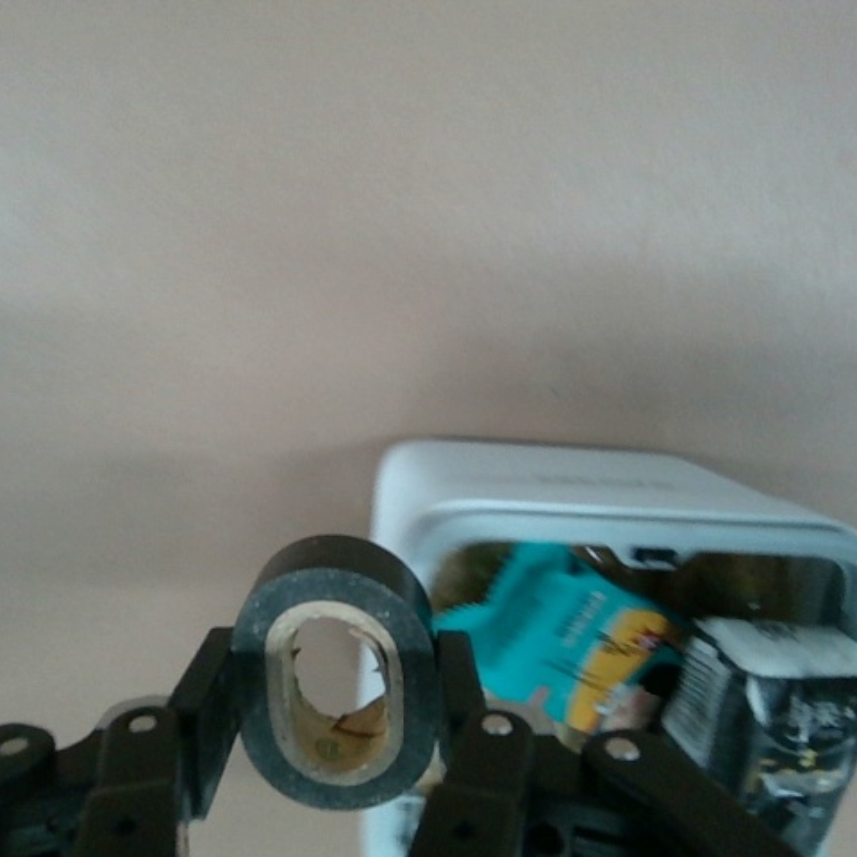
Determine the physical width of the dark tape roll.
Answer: 42 millimetres
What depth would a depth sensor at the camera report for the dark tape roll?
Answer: 144 millimetres
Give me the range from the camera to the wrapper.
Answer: 183 millimetres
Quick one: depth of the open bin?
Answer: 205 millimetres
